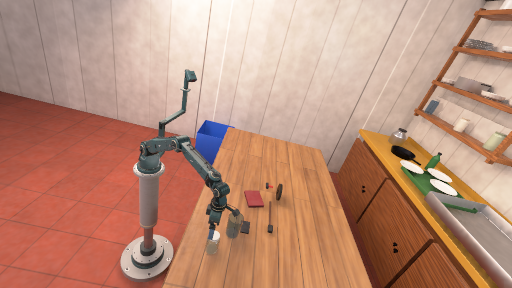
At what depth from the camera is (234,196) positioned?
5.052 ft

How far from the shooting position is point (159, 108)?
3356 millimetres

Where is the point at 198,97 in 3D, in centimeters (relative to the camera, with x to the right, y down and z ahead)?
(-82.4, -66.6, 323.6)

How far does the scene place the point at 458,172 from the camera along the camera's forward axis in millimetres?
2302

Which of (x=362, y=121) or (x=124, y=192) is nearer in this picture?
(x=124, y=192)

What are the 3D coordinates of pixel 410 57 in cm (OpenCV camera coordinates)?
(192.3, -107.6, 281.1)

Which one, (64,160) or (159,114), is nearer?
(64,160)

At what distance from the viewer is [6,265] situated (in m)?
1.55

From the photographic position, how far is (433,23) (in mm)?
2625

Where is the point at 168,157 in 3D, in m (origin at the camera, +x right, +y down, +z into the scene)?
(-1.159, 0.179, 2.992)

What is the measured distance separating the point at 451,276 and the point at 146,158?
78.89 inches

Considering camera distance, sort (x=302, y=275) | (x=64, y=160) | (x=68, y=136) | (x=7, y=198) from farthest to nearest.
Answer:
1. (x=68, y=136)
2. (x=64, y=160)
3. (x=7, y=198)
4. (x=302, y=275)

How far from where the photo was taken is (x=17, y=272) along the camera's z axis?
60.33 inches

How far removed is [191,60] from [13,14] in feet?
7.53

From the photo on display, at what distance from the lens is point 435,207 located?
1.69m

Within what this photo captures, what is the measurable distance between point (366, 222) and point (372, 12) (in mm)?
2368

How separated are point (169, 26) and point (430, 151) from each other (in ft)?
11.59

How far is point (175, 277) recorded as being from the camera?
3.312ft

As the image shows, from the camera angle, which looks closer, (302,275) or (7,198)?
(302,275)

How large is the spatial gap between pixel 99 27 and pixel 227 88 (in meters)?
1.77

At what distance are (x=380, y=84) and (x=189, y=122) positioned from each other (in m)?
2.73

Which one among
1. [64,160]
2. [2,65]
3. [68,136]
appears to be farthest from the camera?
[2,65]

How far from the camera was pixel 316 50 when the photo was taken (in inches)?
111.91
